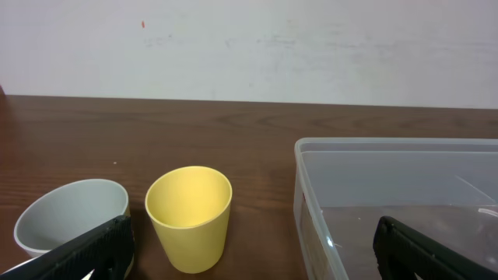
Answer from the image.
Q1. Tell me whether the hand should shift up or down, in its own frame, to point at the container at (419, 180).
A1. down

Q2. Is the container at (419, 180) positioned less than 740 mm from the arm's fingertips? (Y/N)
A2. Y

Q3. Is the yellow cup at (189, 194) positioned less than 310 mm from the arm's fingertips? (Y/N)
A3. Y

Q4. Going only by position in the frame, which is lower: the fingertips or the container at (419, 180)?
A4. the fingertips

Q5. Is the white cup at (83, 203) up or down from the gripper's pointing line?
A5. down

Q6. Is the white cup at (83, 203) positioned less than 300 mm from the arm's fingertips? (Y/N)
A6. Y

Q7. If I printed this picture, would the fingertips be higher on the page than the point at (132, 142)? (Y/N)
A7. N

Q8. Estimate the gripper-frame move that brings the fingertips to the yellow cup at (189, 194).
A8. left: 62 mm, down: 91 mm, forward: 136 mm

